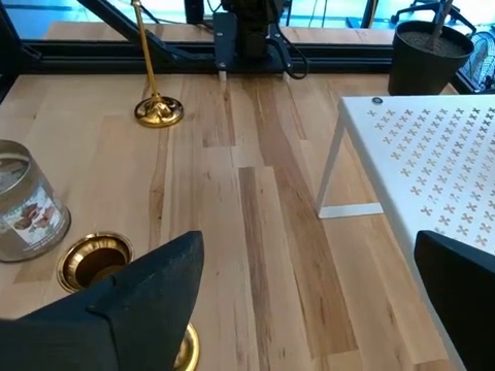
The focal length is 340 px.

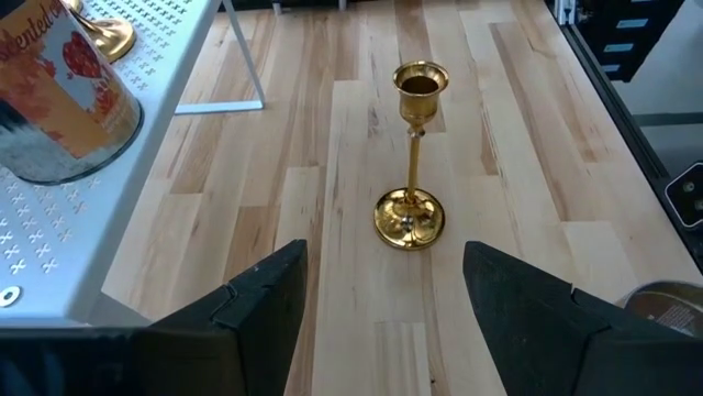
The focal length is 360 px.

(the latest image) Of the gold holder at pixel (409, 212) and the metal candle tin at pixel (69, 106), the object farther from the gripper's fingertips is the gold holder.
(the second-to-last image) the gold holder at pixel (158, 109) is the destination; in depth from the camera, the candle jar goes farther
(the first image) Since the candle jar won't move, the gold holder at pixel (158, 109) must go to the left in the image to meet it.
